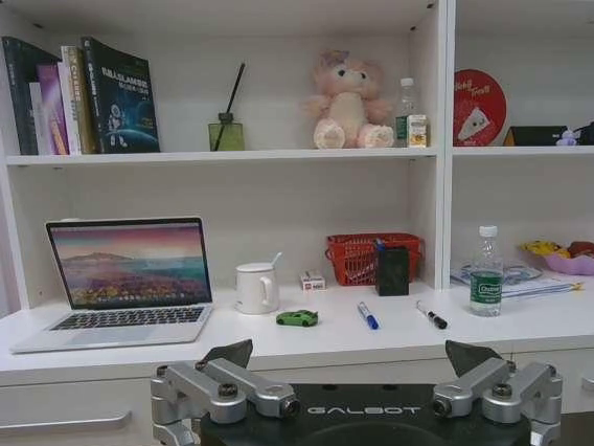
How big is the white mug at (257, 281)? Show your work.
Real span ≈ 10.5 cm
Opposite edges: (257, 263), (257, 313)
Apparent span = 313 - 263 = 50 px
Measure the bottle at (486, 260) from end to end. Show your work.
Real span ≈ 17.4 cm
Opposite edges: (486, 226), (486, 315)
Apparent span = 315 - 226 = 89 px
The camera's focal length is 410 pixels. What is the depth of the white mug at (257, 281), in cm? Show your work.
Distance = focal length × real span / apparent span = 410 × 10.5 / 50 = 86.1 cm
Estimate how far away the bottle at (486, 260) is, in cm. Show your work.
Distance = focal length × real span / apparent span = 410 × 17.4 / 89 = 80.2 cm
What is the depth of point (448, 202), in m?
0.977
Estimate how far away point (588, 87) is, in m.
1.199
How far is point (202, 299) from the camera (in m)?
0.896
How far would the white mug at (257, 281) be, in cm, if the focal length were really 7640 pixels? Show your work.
Distance = focal length × real span / apparent span = 7640 × 10.5 / 50 = 1604.4 cm
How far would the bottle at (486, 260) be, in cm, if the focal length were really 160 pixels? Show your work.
Distance = focal length × real span / apparent span = 160 × 17.4 / 89 = 31.3 cm
